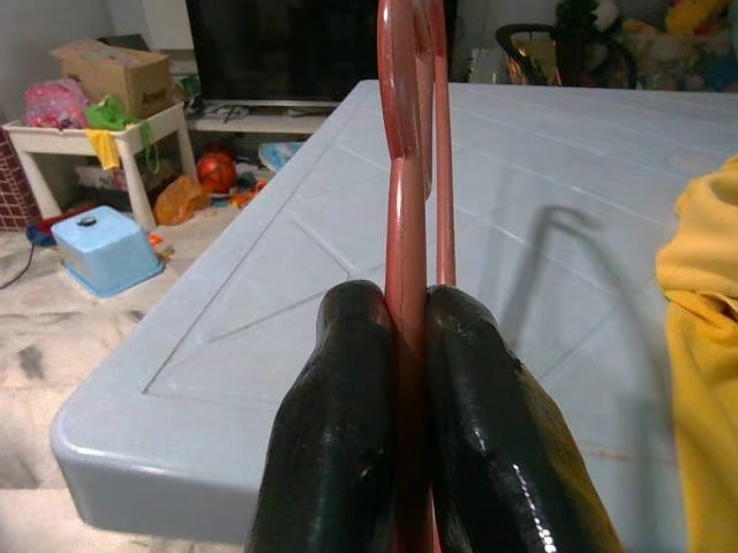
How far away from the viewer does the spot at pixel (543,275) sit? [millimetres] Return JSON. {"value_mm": 269}
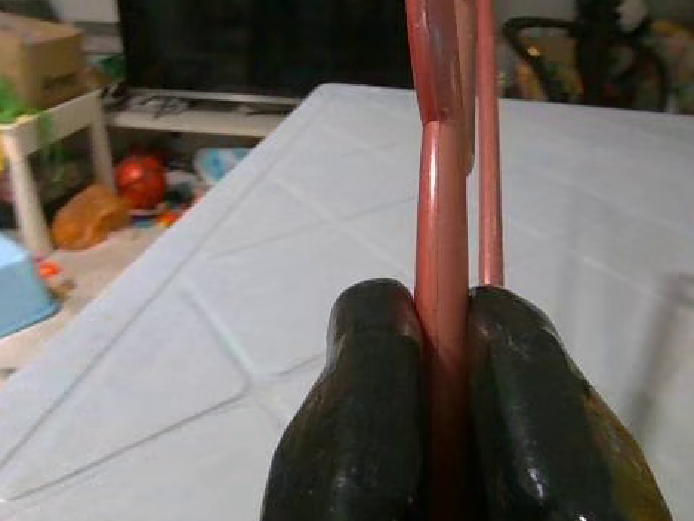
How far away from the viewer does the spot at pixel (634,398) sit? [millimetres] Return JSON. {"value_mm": 246}
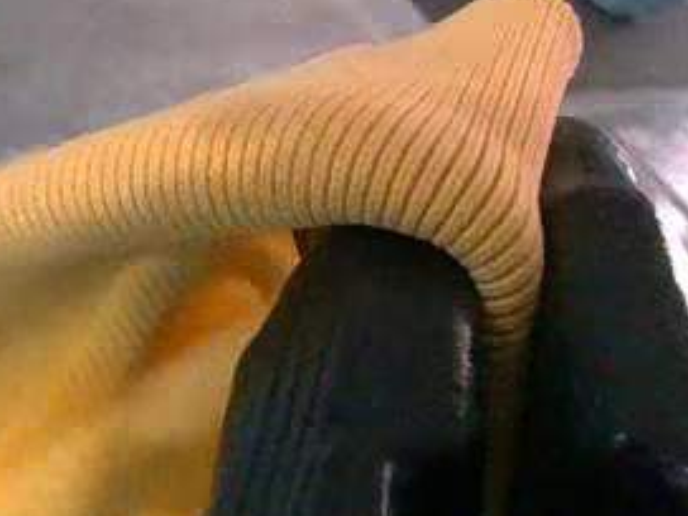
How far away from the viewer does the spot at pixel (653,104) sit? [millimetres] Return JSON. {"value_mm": 881}
